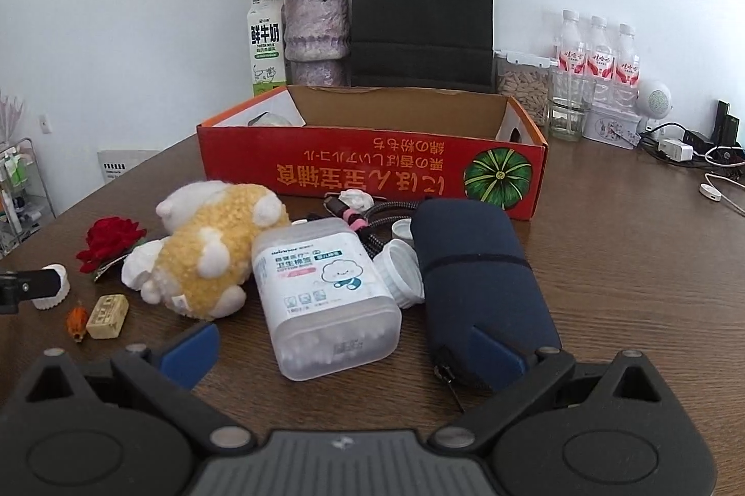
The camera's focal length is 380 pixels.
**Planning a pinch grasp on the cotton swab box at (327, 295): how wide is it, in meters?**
0.062m

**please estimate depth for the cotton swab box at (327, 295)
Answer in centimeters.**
18.3cm

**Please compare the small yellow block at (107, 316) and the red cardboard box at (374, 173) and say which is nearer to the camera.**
the small yellow block

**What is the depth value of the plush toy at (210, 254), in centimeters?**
21.2cm

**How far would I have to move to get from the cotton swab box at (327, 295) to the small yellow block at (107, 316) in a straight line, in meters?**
0.152m

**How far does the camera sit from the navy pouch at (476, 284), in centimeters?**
19.4cm

